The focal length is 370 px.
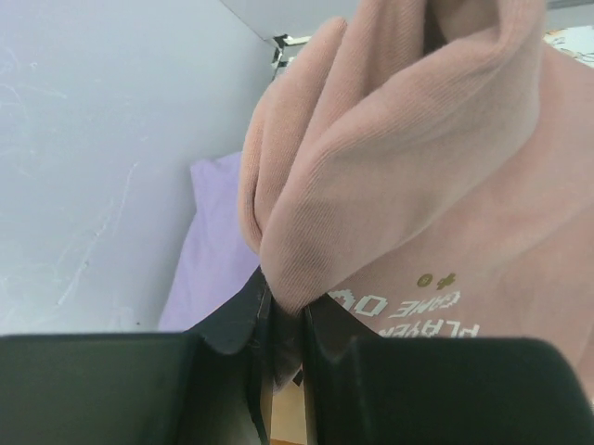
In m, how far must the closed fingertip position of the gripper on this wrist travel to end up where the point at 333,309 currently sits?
0.06

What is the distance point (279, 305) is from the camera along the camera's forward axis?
10.4cm

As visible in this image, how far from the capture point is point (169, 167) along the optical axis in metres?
0.42

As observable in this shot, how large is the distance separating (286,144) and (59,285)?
341 mm

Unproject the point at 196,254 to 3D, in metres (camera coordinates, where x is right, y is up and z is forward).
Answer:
(-0.103, -0.031, 0.400)

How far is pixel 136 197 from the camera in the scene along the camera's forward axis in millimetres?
396

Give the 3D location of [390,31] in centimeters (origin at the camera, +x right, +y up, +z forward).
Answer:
(3.0, 5.8, 10.8)

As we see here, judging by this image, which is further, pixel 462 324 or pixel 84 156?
pixel 84 156

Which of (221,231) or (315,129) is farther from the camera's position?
(221,231)

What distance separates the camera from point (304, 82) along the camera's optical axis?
110 mm

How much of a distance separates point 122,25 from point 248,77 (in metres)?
0.17

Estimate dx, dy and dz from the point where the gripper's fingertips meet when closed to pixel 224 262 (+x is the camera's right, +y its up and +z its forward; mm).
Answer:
(-65, -19, 218)

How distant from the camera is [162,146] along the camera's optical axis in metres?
0.41

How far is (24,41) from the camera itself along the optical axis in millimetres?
297

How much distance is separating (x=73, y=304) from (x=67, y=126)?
0.18 metres

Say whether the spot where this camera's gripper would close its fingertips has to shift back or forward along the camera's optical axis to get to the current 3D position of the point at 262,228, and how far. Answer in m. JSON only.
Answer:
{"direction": "back", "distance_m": 0.035}

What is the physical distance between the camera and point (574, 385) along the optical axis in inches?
1.22

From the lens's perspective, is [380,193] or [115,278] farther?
[115,278]

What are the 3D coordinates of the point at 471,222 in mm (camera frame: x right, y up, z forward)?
(74, 2, 147)

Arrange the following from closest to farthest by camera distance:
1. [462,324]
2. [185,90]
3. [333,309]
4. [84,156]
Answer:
[333,309] → [462,324] → [84,156] → [185,90]

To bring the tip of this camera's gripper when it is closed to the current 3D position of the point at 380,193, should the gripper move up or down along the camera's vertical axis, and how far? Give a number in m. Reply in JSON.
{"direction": "up", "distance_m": 0.028}

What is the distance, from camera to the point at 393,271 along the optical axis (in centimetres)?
14.6

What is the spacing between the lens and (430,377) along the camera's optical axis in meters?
0.03

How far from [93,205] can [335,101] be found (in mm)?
334

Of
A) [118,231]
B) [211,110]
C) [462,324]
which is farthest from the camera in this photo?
[211,110]

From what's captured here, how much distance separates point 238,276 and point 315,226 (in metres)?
0.26
